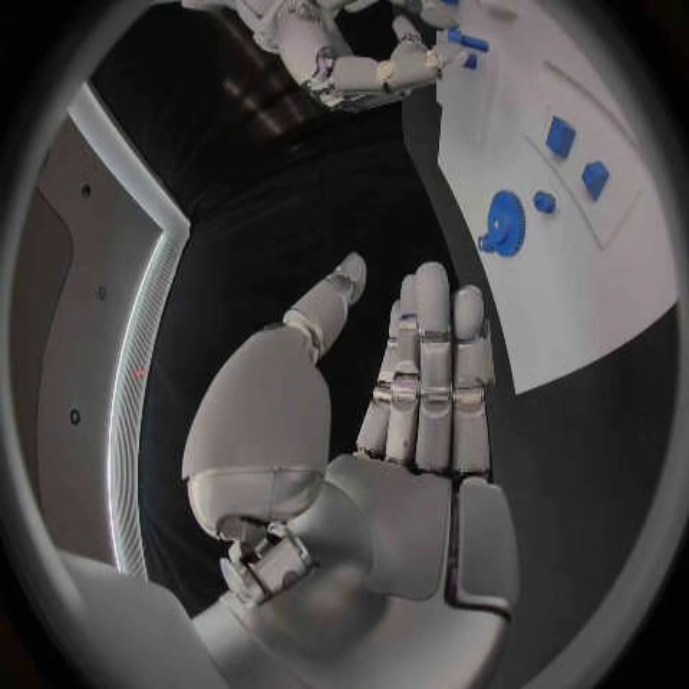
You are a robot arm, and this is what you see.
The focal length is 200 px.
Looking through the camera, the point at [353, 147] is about 975 mm away.
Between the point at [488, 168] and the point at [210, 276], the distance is 1461 mm.
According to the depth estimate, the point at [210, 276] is 1089 mm from the camera.
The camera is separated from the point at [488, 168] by 166 mm.
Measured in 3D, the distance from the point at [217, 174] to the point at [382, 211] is 1331 mm.
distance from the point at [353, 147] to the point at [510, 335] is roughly 1264 mm
